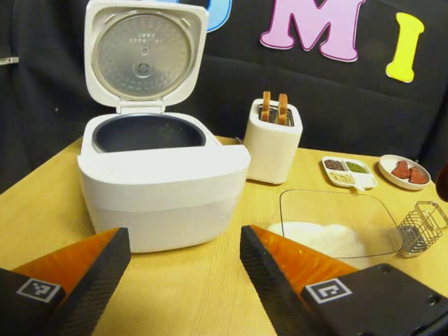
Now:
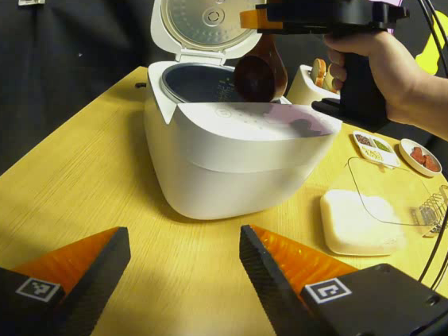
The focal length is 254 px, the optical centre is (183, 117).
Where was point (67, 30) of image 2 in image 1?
[41, 87]
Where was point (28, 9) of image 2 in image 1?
[3, 68]
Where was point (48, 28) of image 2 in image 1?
[24, 85]
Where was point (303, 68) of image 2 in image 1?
[255, 102]
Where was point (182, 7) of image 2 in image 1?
[111, 63]
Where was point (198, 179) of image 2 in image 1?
[106, 221]
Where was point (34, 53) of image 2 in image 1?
[14, 108]
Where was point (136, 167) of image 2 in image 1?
[83, 210]
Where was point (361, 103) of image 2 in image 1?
moved
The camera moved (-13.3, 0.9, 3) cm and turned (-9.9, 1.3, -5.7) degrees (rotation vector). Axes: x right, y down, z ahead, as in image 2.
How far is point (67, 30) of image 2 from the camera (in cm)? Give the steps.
In image 1: (41, 87)
Lens distortion: too large to triangulate
Depth ≈ 76.8 cm
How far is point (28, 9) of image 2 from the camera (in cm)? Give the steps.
In image 1: (3, 68)
Lens distortion: too large to triangulate
Depth ≈ 65.4 cm
